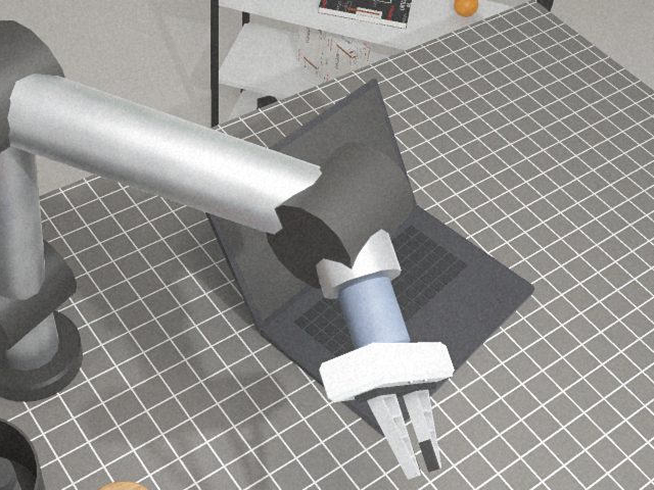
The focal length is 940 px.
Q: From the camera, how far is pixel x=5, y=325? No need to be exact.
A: Looks like 107 cm.
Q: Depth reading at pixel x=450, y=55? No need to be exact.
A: Its depth is about 176 cm.
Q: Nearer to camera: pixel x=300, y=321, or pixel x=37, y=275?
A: Pixel x=37, y=275, it seems.
